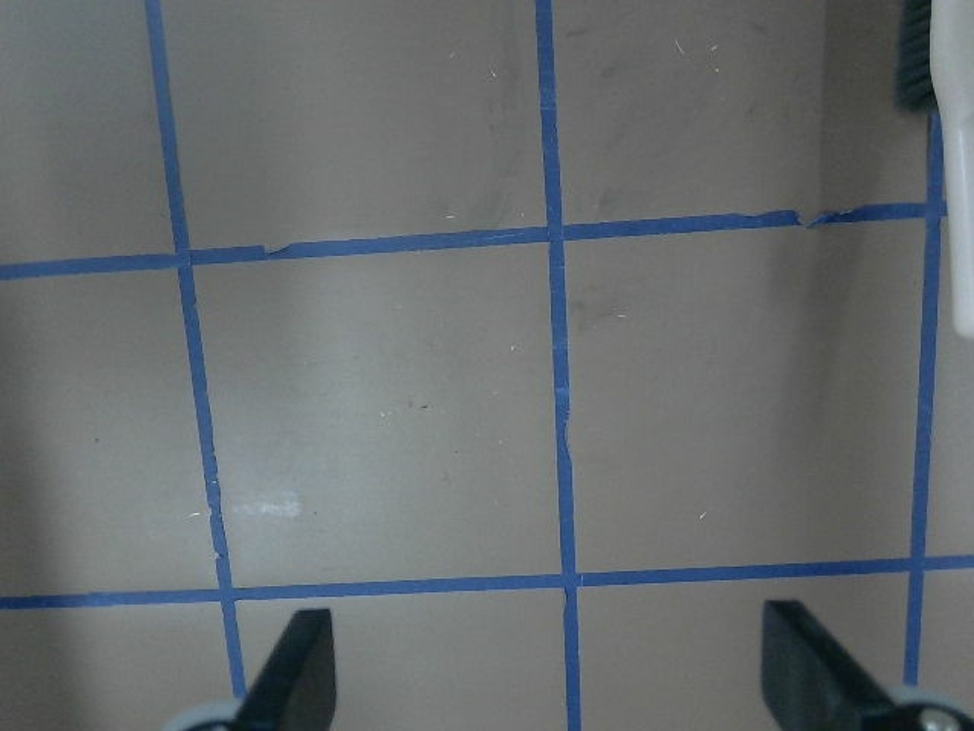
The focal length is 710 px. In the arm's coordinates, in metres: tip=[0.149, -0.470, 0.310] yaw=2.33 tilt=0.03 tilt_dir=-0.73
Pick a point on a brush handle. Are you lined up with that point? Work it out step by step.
Brush handle: at (945, 60)
Spot straight below the gripper: (527, 404)
Offset right in the picture: about 0.230 m
Offset up in the picture: about 0.195 m
Picture right, in the arm's axes = (cos(yaw), sin(yaw)) = (cos(2.33), sin(2.33)) = (-0.688, 0.725)
Picture up, in the arm's axes = (-sin(yaw), cos(yaw)) = (-0.725, -0.688)
Move = offset right * picture right + offset up * picture up = 0.230 * (-0.688, 0.725) + 0.195 * (-0.725, -0.688) = (-0.300, 0.033) m
New position = tip + move = (0.149, -0.470) + (-0.300, 0.033) = (-0.151, -0.437) m
Length of the move = sqrt((-0.300)^2 + 0.033^2) = 0.302 m
Lined up (within 0.02 m)? 0.302 >= 0.02, so no
